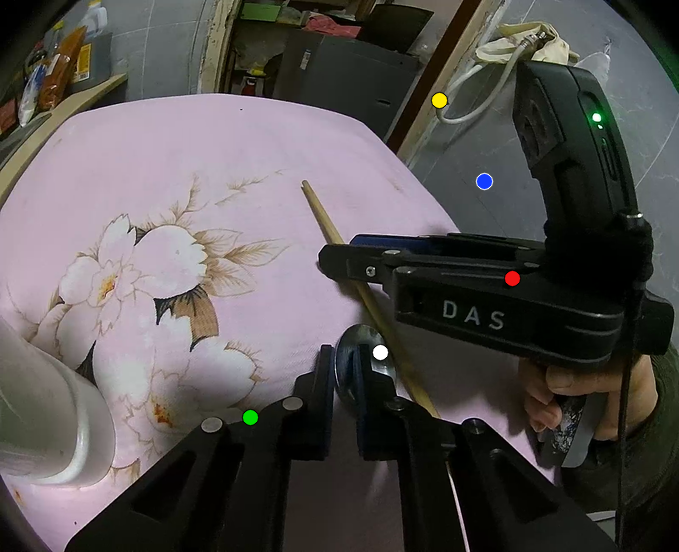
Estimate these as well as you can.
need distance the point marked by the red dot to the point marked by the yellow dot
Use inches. 33.5 inches
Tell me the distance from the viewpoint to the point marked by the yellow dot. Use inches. 24.9 inches
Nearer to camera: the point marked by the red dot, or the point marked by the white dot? the point marked by the red dot
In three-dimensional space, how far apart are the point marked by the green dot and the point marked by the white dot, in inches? 2.7 inches
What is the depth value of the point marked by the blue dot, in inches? 28.0 inches
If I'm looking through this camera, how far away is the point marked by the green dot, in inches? 3.8 inches
